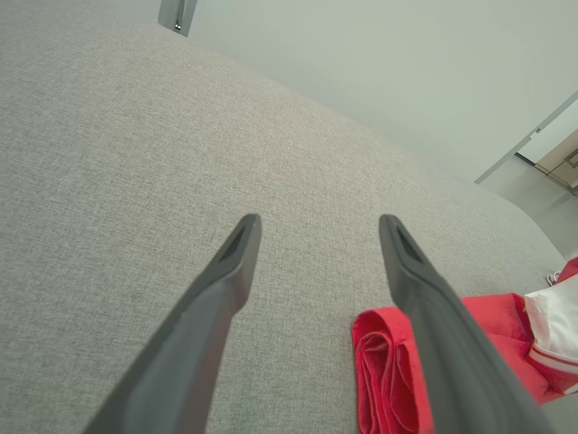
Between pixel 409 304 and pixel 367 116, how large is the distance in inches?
30.06

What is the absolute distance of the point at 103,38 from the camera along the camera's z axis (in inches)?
11.66

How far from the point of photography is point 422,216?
338 millimetres

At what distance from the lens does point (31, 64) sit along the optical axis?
0.765 ft

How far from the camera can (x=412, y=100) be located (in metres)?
0.730

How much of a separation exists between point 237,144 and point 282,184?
57 millimetres

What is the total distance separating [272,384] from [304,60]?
0.689 m

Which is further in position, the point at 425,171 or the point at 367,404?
the point at 425,171

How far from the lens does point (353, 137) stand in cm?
40.4

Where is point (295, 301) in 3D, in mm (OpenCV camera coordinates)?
(5, 59, 208)

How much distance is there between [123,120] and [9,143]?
0.072 metres

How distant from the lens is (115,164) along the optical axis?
0.682 feet

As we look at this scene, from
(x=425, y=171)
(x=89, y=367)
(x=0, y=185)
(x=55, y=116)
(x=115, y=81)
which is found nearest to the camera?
(x=89, y=367)

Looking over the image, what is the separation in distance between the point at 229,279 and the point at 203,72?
32.4 centimetres

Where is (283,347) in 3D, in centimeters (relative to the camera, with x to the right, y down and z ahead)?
(-0.3, 8.4, 19.0)

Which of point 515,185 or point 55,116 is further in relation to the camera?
point 515,185

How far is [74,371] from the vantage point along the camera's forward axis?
5.78 inches

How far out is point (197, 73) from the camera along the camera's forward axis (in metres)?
0.326

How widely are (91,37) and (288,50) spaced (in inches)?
18.54

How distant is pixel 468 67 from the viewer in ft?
2.172

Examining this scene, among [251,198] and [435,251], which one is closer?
[251,198]

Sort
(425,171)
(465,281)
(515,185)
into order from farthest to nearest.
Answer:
(515,185), (425,171), (465,281)

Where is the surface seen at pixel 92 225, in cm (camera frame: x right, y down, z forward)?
(-11.6, 0.5, 18.0)
